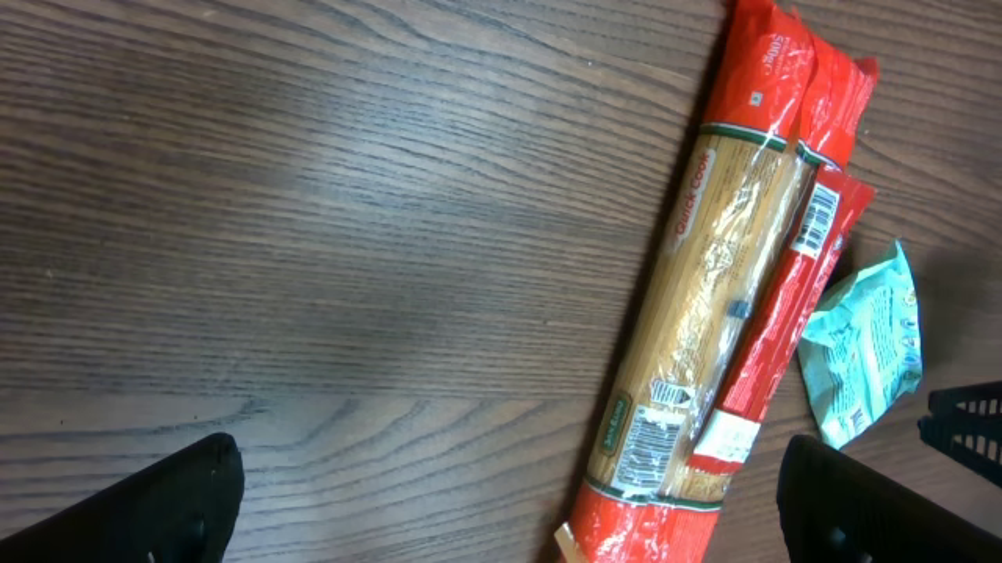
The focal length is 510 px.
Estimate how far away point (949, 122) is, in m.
0.316
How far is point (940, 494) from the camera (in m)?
0.416
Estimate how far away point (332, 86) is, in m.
0.187
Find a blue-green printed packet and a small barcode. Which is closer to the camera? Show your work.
Blue-green printed packet: pixel (861, 343), depth ≈ 29.2 cm
Small barcode: pixel (819, 216), depth ≈ 23.5 cm
Comparison: 23.5 < 29.2
Closer to the camera: small barcode
